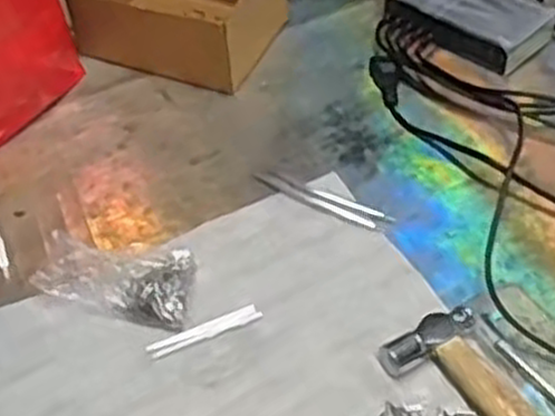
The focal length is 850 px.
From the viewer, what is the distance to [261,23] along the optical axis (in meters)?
0.659

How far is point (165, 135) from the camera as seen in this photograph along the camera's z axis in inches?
25.09

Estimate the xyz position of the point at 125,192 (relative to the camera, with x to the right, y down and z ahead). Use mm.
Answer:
(-107, -11, 595)

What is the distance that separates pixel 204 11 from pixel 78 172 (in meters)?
0.208

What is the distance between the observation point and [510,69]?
0.659 m

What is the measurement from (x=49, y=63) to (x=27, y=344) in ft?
0.762

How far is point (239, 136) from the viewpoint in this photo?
24.92 inches

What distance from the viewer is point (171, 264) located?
1.788 feet

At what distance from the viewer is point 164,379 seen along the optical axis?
19.65 inches

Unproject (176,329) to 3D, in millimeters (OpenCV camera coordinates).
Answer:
(-62, 74, 523)

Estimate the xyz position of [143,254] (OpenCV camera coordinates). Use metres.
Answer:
(-0.085, 0.029, 0.539)

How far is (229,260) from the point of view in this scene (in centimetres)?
55.7

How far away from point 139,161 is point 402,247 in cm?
20.2

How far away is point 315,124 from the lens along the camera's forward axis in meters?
0.640

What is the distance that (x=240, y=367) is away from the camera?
0.503 meters
